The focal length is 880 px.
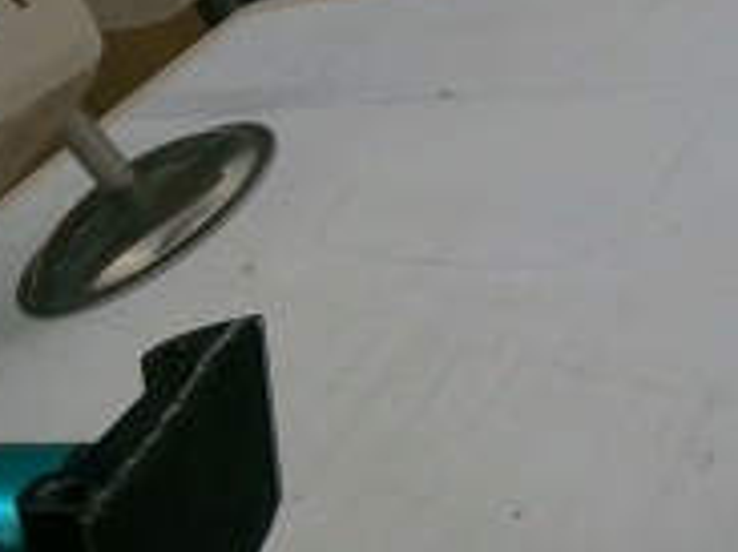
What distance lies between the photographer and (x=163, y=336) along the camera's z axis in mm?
355

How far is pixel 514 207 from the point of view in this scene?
296mm

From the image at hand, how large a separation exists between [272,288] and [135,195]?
141 millimetres

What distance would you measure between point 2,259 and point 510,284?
35.5 centimetres

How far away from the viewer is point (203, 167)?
17.94 inches

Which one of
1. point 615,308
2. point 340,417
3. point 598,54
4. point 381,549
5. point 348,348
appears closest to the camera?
point 381,549

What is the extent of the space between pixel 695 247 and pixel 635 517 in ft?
0.29

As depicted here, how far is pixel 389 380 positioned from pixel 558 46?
0.19 metres

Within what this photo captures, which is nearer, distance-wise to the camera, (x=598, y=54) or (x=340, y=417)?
(x=340, y=417)

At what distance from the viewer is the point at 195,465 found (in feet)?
0.28

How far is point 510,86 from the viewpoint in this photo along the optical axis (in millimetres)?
372

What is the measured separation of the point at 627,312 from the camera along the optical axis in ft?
0.75

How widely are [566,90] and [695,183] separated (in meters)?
0.10

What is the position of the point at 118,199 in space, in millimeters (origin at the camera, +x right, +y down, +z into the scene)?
(-119, -36, 453)

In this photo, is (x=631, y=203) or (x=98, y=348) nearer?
(x=631, y=203)

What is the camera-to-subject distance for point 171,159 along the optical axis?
0.48m

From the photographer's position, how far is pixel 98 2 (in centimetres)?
43.4

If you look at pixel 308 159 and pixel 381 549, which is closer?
pixel 381 549

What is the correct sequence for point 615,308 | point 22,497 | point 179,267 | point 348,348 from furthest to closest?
point 179,267 > point 348,348 > point 615,308 > point 22,497

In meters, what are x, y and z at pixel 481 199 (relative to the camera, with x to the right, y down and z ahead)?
(0.041, -0.027, 0.312)

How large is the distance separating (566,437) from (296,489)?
0.08 metres

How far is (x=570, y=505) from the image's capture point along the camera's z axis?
0.19m

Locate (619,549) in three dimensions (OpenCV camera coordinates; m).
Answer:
(0.052, 0.057, 0.174)
